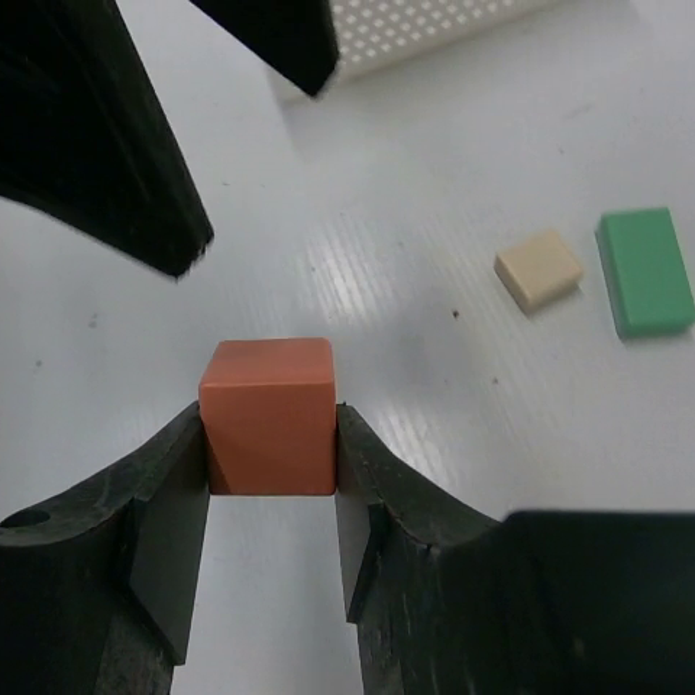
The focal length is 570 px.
Question: Which direction, right or left as seen in the image, should the orange cube located at (268, 406) be nudged to get it farther from the green block located at (637, 242)?
[A] left [B] right
Answer: [A] left

Question: With col = 1 - int(2 * x / width), which index would the green block located at (637, 242) get, column 1 or column 0?
[A] column 0 [B] column 1
Answer: [A] column 0

Question: Scrolling through this picture from its upper end, which of the green block located at (637, 242) or the orange cube located at (268, 406) do you come across first?
[A] the green block [B] the orange cube
Answer: [A] the green block

